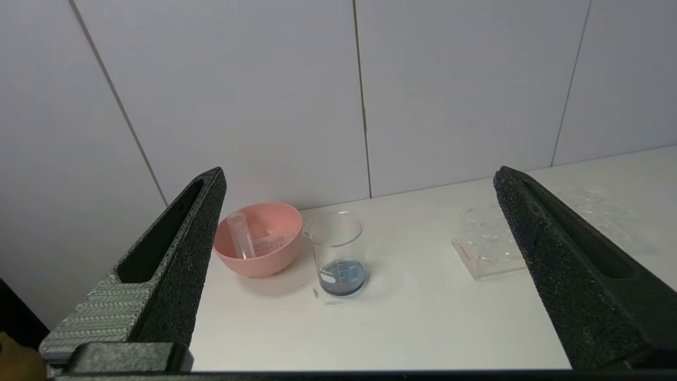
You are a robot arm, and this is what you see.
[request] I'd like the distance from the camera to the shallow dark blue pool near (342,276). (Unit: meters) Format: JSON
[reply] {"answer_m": 0.495}
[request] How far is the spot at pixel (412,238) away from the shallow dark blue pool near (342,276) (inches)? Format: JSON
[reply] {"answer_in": 6.5}
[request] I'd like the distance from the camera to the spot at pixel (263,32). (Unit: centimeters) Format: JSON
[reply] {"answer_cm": 52.7}
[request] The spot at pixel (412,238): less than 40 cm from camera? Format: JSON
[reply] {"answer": false}
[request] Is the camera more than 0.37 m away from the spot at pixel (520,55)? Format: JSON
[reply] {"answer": true}
